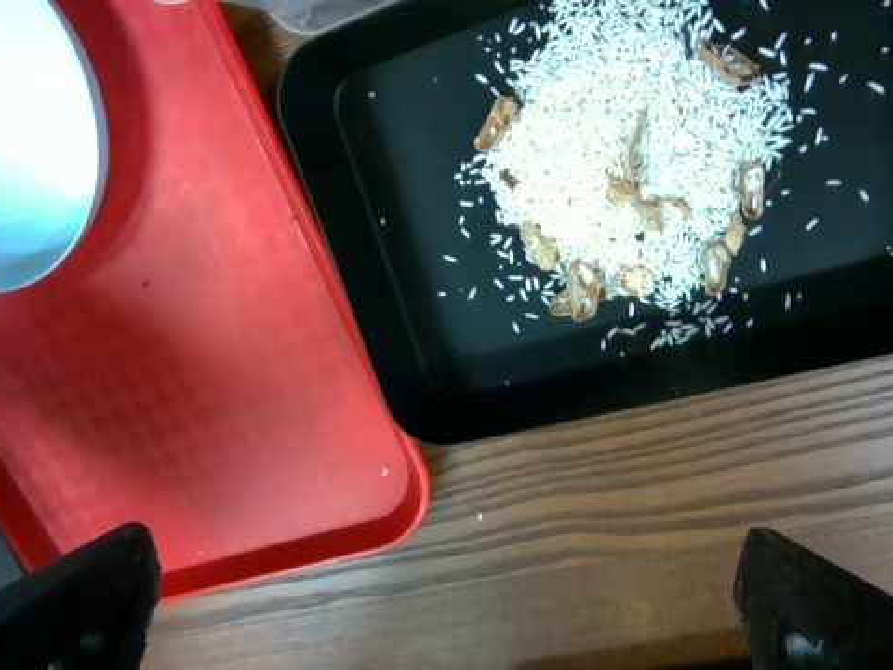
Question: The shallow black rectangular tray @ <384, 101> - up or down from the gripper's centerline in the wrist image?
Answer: up

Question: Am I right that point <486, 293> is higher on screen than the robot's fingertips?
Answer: yes

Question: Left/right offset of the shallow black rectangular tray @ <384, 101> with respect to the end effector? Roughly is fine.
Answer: left by 0.03 metres

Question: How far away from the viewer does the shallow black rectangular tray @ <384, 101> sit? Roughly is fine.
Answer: 0.28 metres

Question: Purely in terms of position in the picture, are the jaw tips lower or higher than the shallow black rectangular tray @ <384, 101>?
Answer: lower

